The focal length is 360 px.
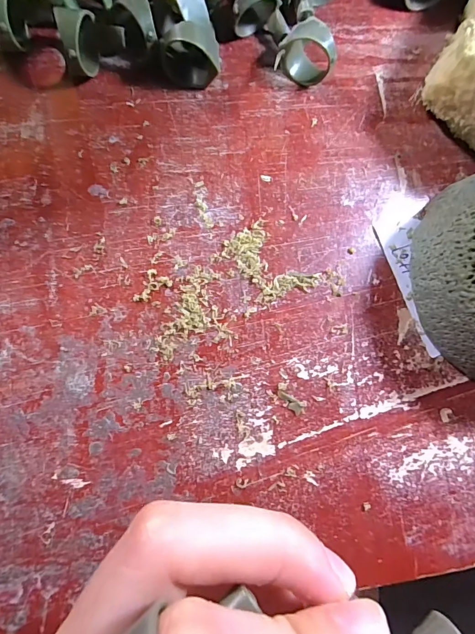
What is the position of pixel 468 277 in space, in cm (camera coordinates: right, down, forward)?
(9.7, -1.7, 15.3)

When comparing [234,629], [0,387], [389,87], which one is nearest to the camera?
[234,629]

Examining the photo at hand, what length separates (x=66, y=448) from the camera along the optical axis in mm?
155

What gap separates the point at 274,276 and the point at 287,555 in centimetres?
12.1

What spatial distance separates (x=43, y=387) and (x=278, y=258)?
0.398 ft

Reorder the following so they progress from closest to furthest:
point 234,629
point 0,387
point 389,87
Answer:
point 234,629 < point 0,387 < point 389,87

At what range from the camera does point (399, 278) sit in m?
0.185

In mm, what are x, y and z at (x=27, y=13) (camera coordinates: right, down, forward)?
(-98, -142, 171)

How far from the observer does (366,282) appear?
0.183 metres

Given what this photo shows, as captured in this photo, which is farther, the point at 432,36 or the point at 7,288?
the point at 432,36

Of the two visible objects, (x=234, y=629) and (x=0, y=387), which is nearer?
(x=234, y=629)

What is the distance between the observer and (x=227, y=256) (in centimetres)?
17.4

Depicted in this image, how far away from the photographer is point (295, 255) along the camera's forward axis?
0.180 m

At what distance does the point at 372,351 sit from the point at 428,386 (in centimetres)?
3.3

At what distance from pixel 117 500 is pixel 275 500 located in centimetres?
6.9

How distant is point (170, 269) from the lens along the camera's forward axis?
0.170m

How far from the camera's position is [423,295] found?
6.95 inches

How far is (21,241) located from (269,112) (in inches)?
5.36

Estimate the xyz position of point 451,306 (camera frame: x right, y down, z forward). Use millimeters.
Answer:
(96, -5, 163)

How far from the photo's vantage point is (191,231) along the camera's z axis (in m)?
0.174

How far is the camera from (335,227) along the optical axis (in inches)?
7.26

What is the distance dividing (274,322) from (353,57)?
15.2cm

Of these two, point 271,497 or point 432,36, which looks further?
point 432,36
